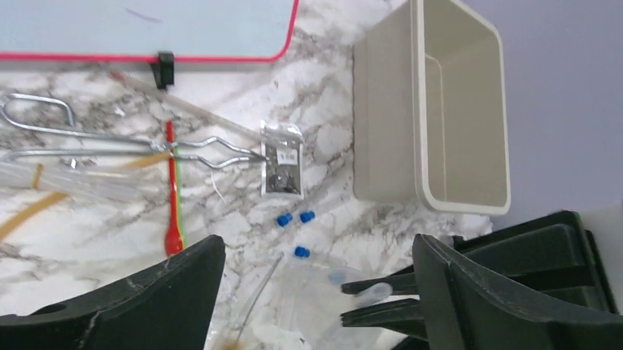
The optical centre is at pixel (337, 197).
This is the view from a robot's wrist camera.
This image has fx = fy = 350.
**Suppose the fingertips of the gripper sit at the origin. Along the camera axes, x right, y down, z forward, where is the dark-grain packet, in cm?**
(-6.1, -6.4, 29.0)

